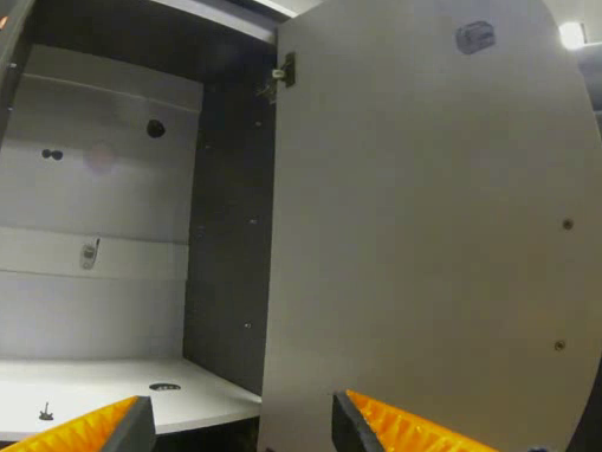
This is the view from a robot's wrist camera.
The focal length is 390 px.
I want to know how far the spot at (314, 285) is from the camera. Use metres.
0.408m

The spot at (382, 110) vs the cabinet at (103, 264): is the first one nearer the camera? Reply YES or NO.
YES

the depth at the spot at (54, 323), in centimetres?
50.1cm

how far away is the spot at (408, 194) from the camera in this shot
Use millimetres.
330mm

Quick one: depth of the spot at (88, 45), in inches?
20.5in

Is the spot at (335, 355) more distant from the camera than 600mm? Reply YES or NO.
NO

